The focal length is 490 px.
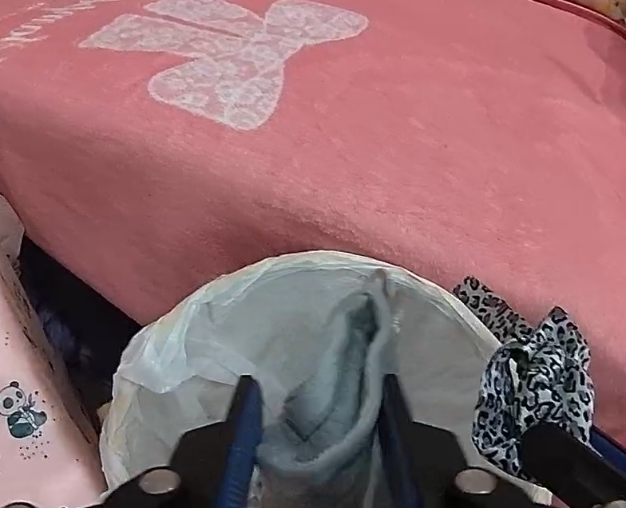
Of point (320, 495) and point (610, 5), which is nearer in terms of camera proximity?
point (320, 495)

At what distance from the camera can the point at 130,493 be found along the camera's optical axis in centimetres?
7.5

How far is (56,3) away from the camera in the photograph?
45.4 centimetres

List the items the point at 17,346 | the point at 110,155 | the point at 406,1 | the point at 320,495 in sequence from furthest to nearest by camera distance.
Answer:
the point at 406,1 → the point at 110,155 → the point at 17,346 → the point at 320,495

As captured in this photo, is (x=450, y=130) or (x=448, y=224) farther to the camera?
(x=450, y=130)

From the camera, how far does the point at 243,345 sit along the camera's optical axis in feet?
1.09

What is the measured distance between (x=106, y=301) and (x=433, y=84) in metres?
0.41

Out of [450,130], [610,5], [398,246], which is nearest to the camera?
[398,246]

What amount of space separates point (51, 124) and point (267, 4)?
27.8 cm

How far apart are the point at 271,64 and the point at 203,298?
238mm

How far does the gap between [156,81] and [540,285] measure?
32.7 centimetres

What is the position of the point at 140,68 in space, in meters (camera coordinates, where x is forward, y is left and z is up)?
(0.375, 0.145, 0.156)

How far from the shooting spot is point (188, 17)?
45.5 centimetres

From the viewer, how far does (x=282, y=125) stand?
14.15 inches

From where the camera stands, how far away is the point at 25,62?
0.37 meters

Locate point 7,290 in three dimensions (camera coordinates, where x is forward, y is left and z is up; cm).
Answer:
(30.9, 22.3, -2.6)

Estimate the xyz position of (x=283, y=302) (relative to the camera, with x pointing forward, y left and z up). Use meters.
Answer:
(0.328, 0.020, -0.032)

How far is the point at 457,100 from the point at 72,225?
38.8 cm

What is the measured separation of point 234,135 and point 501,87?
11.45 inches

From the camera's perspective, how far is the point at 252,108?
364 millimetres

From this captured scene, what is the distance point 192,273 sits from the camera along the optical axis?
397mm

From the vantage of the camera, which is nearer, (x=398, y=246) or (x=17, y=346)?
(x=17, y=346)

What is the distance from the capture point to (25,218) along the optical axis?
48.2 centimetres
